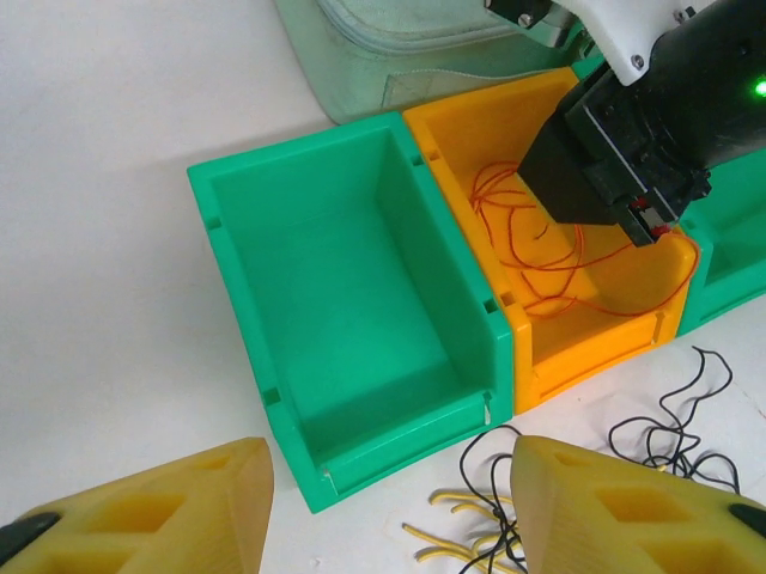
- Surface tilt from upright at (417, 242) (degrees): 1 degree
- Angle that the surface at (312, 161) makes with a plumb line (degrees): 10 degrees
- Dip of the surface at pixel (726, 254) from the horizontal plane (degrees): 56 degrees
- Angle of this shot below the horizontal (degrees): 69 degrees
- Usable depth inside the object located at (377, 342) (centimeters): 7.5 cm
